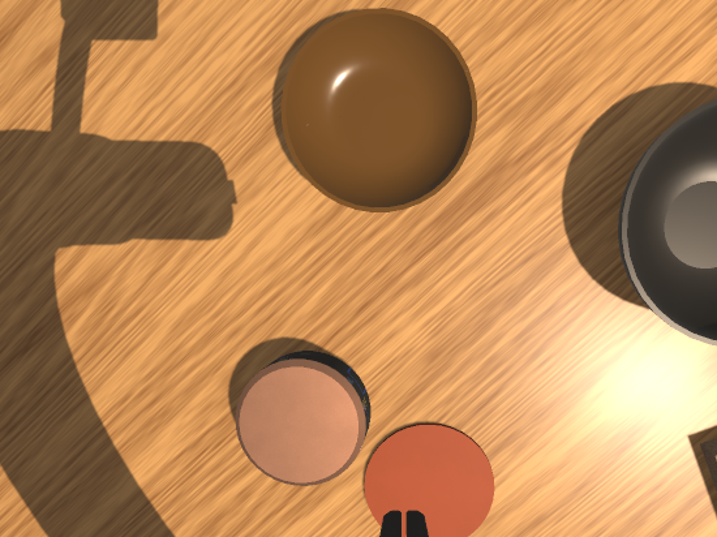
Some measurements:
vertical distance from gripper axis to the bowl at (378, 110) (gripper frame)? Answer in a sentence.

I'd say 2.1 in up.

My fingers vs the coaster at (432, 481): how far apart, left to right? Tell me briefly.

0.8 in to the right, roughly.

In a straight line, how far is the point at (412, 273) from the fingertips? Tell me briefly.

10.7 in.

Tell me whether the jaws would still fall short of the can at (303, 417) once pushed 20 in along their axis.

No

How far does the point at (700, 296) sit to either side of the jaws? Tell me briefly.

Should be 7.6 in to the right.

